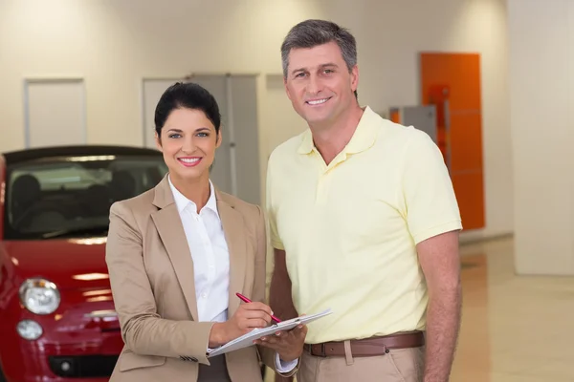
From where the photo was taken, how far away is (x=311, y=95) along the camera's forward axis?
2670mm

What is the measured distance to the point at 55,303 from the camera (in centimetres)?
532

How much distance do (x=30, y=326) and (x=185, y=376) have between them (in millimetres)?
2973

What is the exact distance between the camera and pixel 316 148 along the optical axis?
2.83m

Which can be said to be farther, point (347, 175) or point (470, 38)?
point (470, 38)

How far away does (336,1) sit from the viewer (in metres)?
13.5

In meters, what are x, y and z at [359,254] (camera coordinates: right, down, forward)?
(0.19, 0.17, 2.67)

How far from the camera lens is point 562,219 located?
11727 millimetres

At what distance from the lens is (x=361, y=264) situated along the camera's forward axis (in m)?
2.67

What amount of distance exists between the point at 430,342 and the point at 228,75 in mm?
9668

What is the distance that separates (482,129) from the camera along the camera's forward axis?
15.6m

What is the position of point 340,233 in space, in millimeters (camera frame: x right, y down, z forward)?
(141, 113, 2689)

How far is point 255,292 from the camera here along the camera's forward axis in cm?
267

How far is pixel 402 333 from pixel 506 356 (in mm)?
5046

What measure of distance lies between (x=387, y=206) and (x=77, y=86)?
8720 mm

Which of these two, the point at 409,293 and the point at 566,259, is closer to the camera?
the point at 409,293

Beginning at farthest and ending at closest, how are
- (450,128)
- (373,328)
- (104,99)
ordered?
(450,128) > (104,99) > (373,328)

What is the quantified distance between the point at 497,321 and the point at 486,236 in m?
6.80

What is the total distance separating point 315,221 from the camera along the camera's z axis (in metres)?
2.73

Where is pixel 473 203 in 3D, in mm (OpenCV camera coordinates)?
(2830, 196, 15406)

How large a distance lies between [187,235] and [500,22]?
46.7 feet

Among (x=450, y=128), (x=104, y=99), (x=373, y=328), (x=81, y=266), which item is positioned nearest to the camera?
(x=373, y=328)

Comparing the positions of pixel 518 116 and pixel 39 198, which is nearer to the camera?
pixel 39 198
